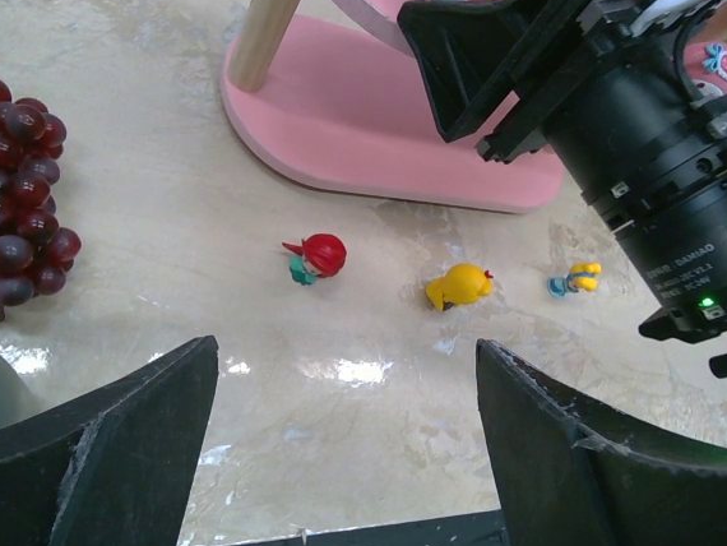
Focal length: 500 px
[request] how far is it point (263,463) to point (65,12)
I need it in cm. Answer in JSON.
[reply] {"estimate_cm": 38.1}
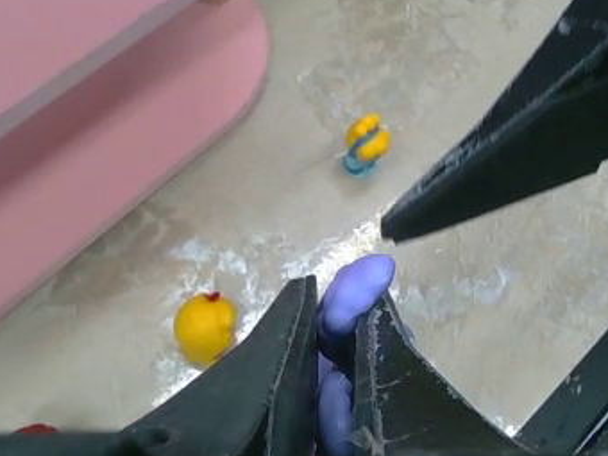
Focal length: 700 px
[request] how far is it point (113,108) to point (190,236)
I need it in cm. Answer in JSON.
[reply] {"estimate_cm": 10.3}
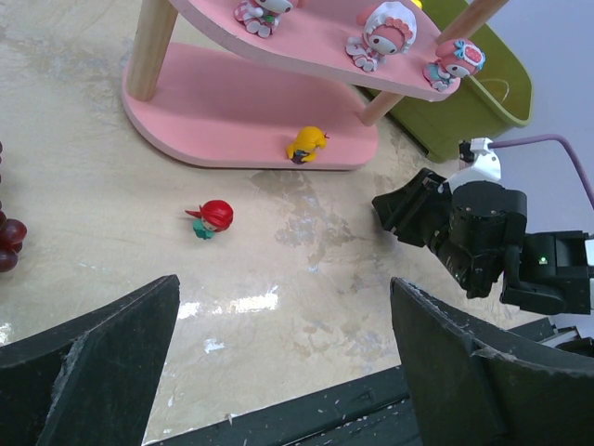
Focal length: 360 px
[request] how far is it point (289,369) to point (332,95)
I need it in cm. Answer in JSON.
[reply] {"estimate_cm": 42.5}
